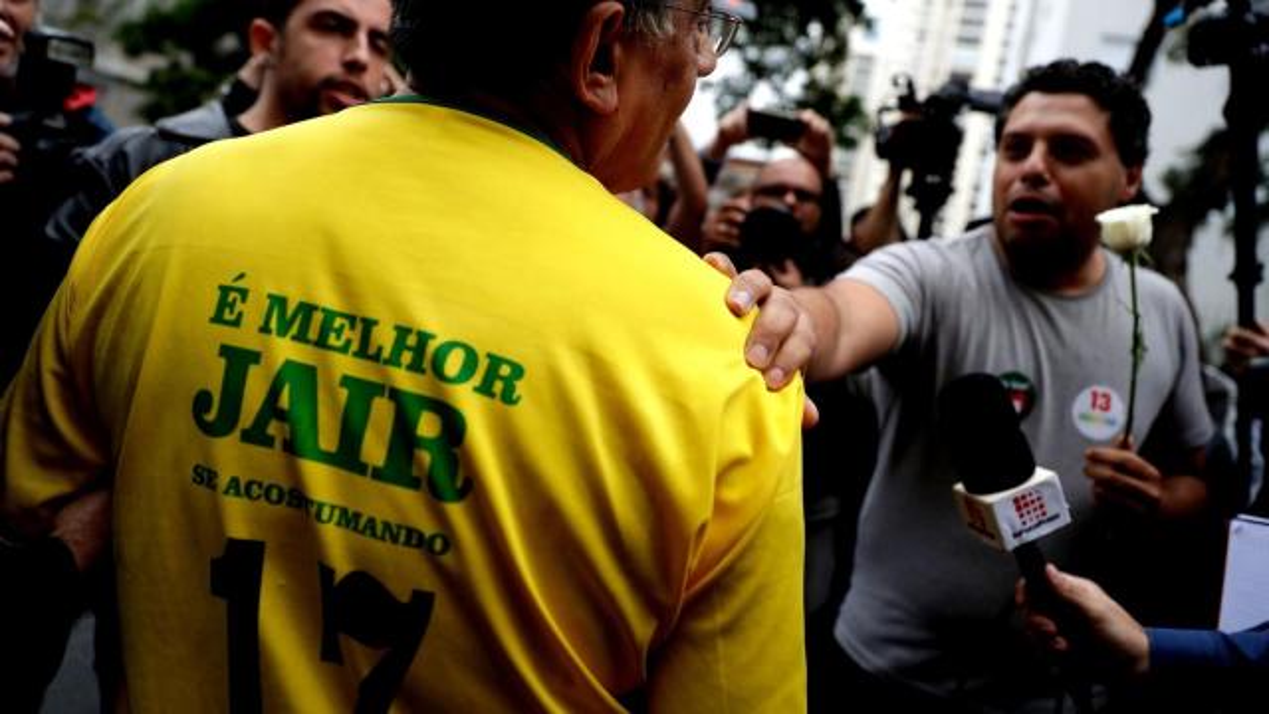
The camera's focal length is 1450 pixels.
Between the microphone windscreen seen at [984, 435] and the professional video camera seen at [928, 139], the distance is 1.1 metres.
From the camera's viewpoint, the closer of the microphone windscreen seen at [984, 435] and the professional video camera seen at [928, 139] is the microphone windscreen.
